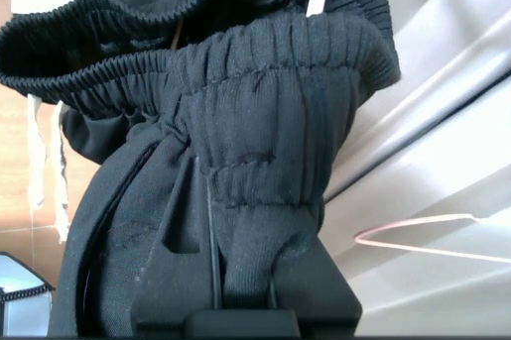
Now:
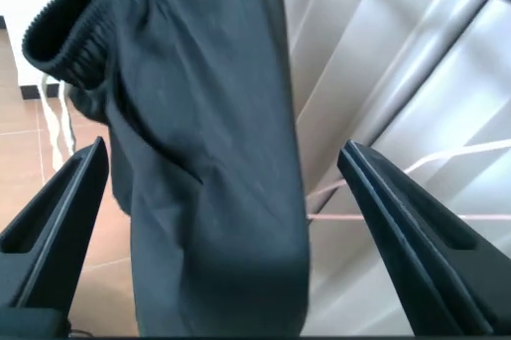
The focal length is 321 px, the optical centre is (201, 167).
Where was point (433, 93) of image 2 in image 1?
[473, 116]
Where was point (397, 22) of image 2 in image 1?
[459, 34]
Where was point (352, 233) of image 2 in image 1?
[347, 233]
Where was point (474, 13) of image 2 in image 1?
out of view
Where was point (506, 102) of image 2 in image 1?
out of view
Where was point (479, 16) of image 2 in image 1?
out of view
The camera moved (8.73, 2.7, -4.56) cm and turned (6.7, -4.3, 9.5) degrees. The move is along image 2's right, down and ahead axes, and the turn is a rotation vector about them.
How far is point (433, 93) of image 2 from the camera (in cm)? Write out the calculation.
In image 1: (473, 116)
Lens distortion: too large to triangulate
Estimated depth ≈ 59.6 cm
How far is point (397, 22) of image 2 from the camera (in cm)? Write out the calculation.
In image 1: (459, 34)
Lens distortion: too large to triangulate
Estimated depth ≈ 59.2 cm
